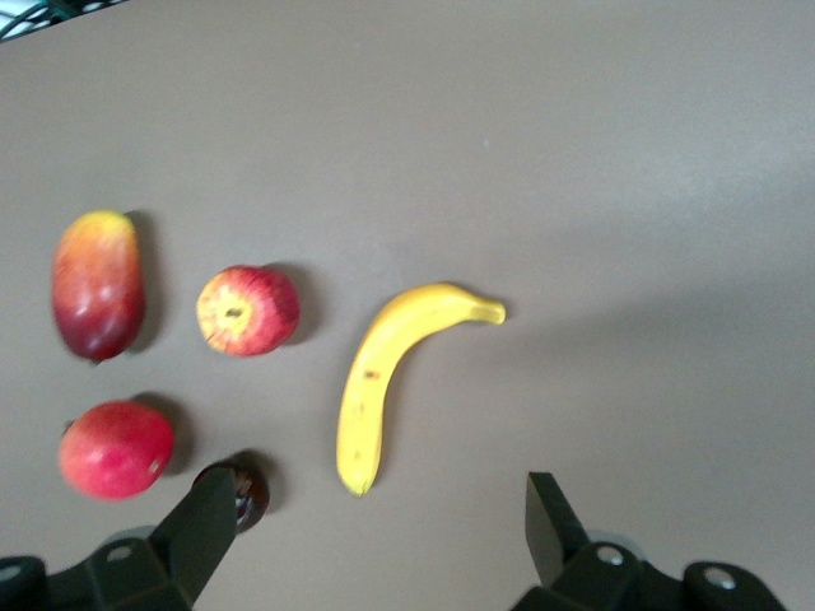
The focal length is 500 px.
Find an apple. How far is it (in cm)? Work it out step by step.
Pixel: (247, 308)
Endpoints: (248, 265), (248, 355)
Span in pixels = 355 − 265 = 90 px
Real span ≈ 6.6 cm
Distance = focal length × real span / span in pixels = 500 × 6.6 / 90 = 36.7 cm
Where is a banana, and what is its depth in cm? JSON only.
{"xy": [423, 311], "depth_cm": 36.6}
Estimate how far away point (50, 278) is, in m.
0.43
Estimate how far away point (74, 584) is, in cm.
10.0
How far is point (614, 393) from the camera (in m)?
0.39
